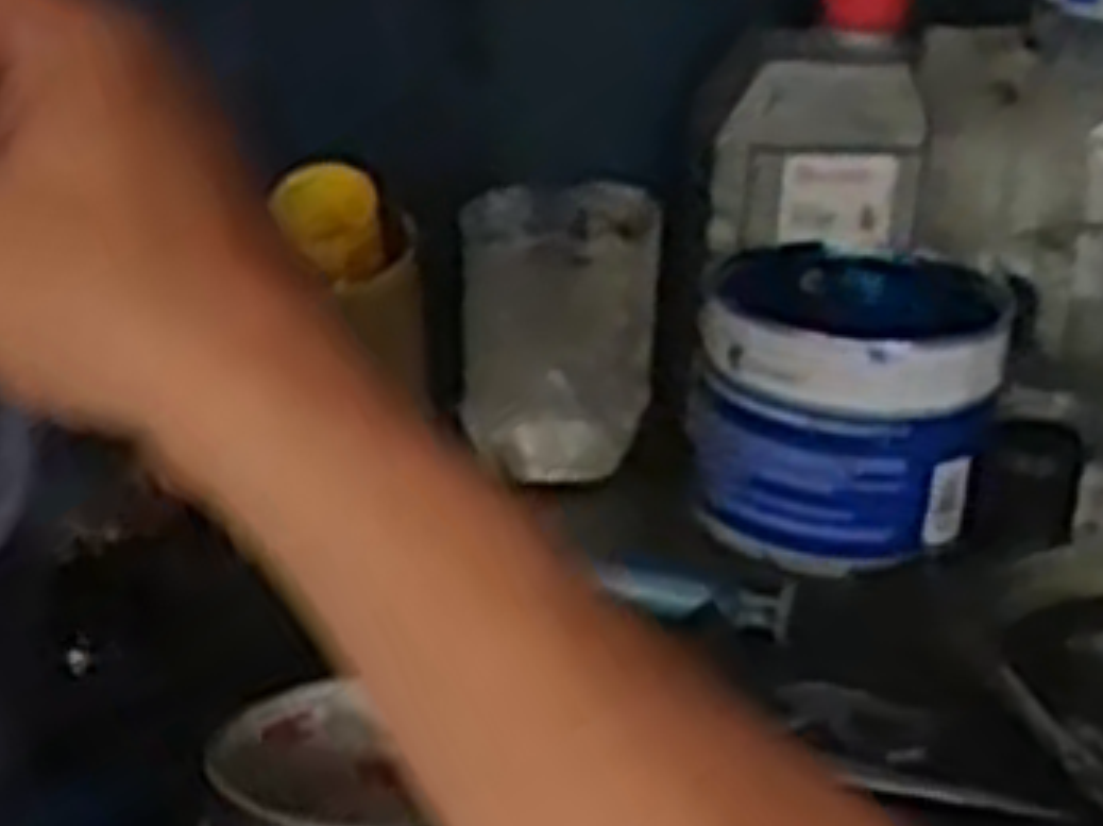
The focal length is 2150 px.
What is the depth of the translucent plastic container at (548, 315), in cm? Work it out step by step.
Endpoints: (565, 184), (563, 486)
Actual size: about 11.3 cm
Size in the image = sqrt((565 - 563)^2 + (486 - 184)^2) = 302 px
Depth = focal length * actual size / size in the image = 2150 * 11.3 / 302 = 80.4 cm
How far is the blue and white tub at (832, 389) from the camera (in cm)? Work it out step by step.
Endpoints: (847, 251), (847, 575)
Actual size: about 11.6 cm
Size in the image = 575 - 251 = 324 px
Depth = focal length * actual size / size in the image = 2150 * 11.6 / 324 = 77.0 cm
